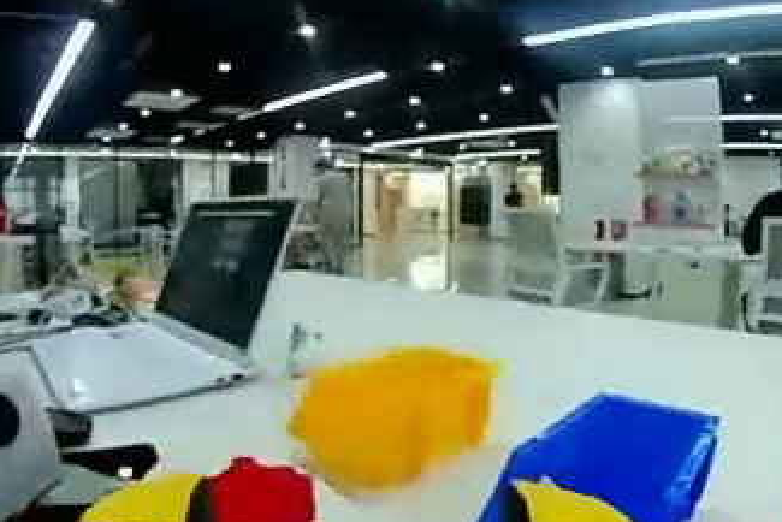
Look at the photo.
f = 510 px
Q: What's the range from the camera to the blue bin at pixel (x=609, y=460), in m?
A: Approximately 0.347 m
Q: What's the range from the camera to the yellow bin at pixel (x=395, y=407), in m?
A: Approximately 0.392 m
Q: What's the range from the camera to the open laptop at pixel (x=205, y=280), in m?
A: Approximately 0.784 m
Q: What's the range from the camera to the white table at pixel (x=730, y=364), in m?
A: Approximately 0.609 m
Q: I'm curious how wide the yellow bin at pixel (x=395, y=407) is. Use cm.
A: Approximately 18.1 cm
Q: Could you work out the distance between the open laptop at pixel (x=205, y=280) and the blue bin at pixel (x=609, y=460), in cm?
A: Approximately 63.4 cm
